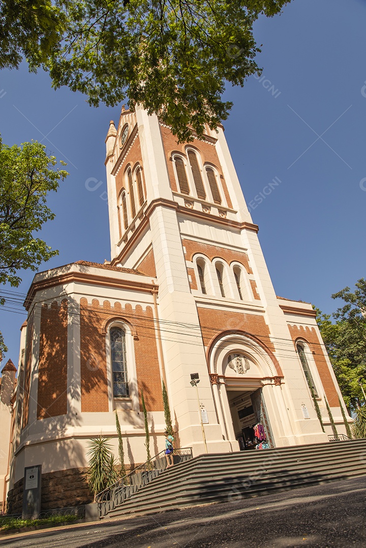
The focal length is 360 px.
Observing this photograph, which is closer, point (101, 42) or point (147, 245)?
point (101, 42)

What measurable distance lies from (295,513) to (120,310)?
47.8ft

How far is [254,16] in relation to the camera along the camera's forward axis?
29.9 ft

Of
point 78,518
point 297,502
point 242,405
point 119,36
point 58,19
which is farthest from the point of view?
point 242,405

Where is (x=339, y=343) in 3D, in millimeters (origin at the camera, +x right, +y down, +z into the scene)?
(14326, 6339, 33219)

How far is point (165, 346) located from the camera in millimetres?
17547

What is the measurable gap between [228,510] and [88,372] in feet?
34.4

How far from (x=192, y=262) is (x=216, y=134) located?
13.1 m

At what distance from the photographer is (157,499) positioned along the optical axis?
1055 cm

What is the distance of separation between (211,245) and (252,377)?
25.8 ft

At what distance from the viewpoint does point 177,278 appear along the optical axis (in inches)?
728

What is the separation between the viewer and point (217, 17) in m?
8.91

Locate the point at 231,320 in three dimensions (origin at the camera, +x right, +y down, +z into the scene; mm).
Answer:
(2539, 2485, 19219)

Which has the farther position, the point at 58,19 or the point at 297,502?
the point at 58,19

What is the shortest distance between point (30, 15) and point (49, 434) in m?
13.2

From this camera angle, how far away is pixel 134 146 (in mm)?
26688

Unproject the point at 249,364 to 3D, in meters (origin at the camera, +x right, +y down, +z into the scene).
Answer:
(3.47, 4.71, 18.86)

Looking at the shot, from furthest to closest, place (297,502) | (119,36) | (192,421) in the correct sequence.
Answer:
(192,421)
(119,36)
(297,502)

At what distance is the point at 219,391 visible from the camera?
16859 millimetres

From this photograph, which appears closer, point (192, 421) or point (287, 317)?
point (192, 421)

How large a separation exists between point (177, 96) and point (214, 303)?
11.3m

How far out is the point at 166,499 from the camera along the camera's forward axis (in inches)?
401

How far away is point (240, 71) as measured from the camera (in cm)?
959
